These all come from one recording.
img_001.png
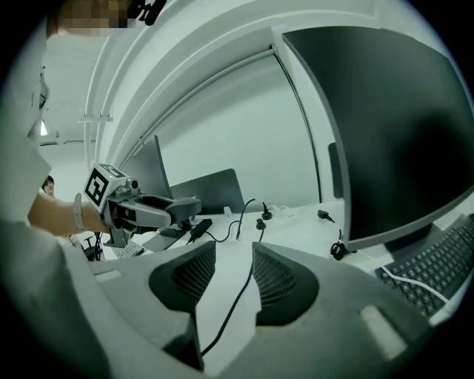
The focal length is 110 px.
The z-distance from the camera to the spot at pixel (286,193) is 71 cm.
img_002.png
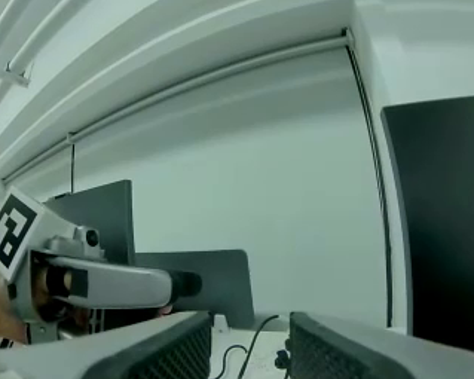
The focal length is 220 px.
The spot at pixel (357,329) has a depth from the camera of 8 cm.
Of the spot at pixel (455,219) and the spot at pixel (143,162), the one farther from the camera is the spot at pixel (143,162).
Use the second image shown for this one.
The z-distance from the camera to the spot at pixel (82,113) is 119 cm.
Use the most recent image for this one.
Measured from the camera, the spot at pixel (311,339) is 8 cm away.
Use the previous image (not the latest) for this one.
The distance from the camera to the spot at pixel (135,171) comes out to 40 cm.
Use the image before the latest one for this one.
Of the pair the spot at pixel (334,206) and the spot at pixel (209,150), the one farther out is the spot at pixel (209,150).
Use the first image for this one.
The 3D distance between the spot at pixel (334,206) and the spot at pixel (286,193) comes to 35 cm.
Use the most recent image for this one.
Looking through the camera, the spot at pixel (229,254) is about 61 cm away.
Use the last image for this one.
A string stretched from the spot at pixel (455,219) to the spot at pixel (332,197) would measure 63 cm.
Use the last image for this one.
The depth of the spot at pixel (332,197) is 76 cm.
